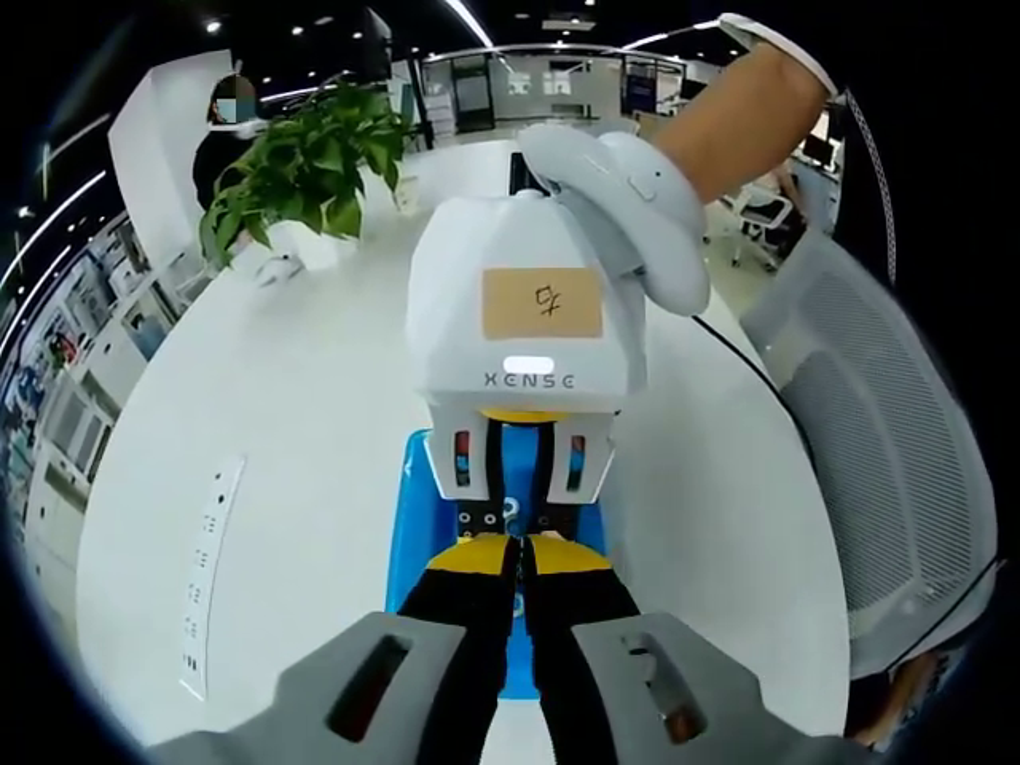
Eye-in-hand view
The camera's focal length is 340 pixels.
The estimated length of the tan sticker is 2.5 centimeters.
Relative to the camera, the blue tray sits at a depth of 21.2 centimeters.
